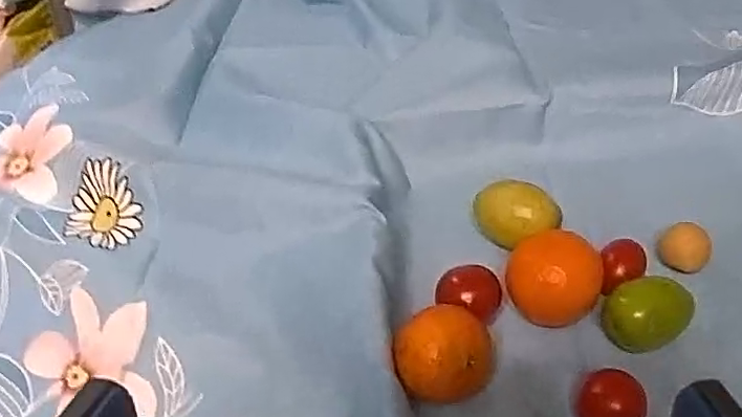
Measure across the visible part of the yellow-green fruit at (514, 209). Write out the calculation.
Physical size ≈ 3.9 cm
Endpoints: (479, 228), (547, 193)
Size in pixels = √((547 − 479)² + (228 − 193)²) = 76 px
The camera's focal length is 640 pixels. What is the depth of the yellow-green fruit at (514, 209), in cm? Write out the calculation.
Distance from the camera = focal length × physical size / size in pixels = 640 × 3.9 / 76 = 32.8 cm
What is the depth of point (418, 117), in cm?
37.3
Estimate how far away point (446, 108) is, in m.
0.373
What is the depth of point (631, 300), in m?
0.271
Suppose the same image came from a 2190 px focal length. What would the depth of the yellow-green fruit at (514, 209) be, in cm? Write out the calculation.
Distance from the camera = focal length × physical size / size in pixels = 2190 × 3.9 / 76 = 112.4 cm
